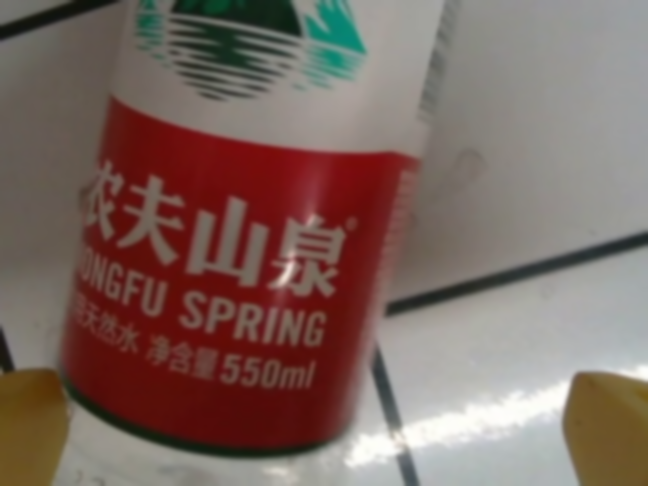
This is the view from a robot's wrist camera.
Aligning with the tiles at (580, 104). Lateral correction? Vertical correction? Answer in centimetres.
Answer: right: 6.7, then up: 3.0
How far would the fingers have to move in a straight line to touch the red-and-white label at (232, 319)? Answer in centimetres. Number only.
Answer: 2.1
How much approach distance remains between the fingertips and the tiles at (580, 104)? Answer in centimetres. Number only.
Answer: 6.8
